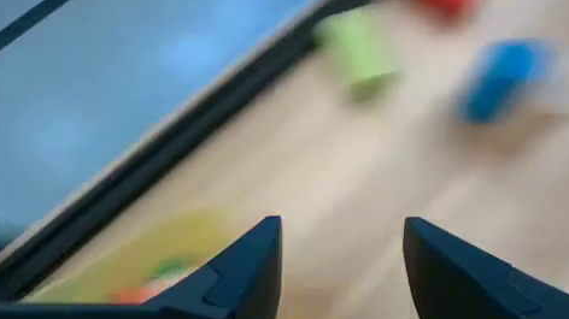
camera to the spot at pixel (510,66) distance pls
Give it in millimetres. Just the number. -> 228
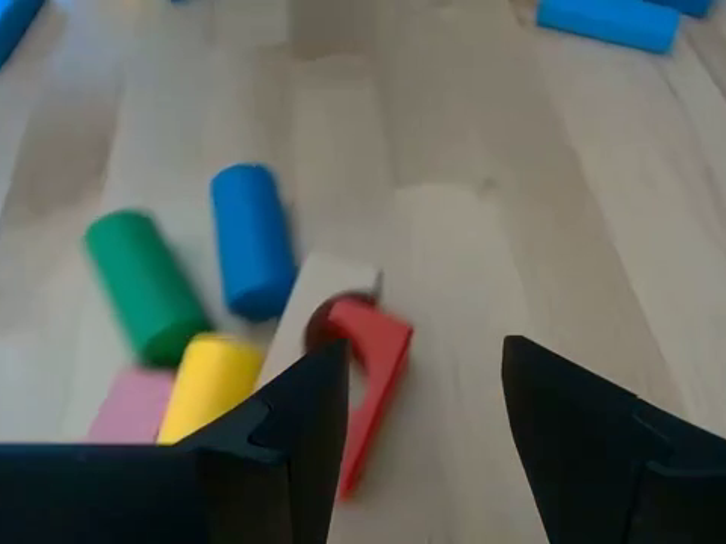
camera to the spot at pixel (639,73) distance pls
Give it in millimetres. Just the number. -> 274
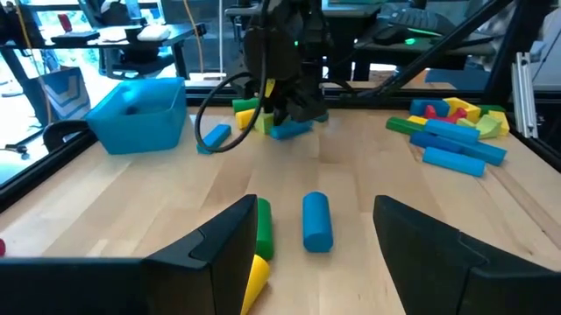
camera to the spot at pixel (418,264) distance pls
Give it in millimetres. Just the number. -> 76
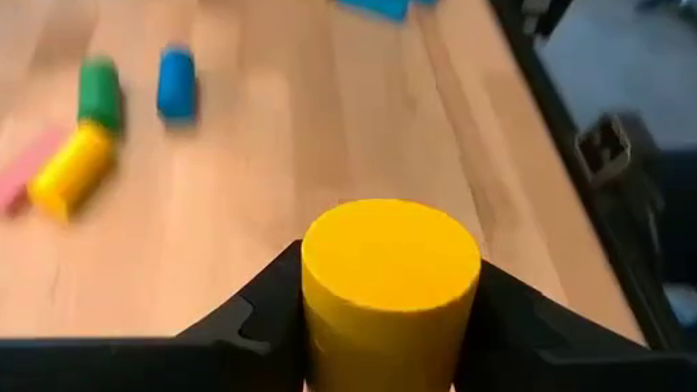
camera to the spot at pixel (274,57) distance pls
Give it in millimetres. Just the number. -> 417
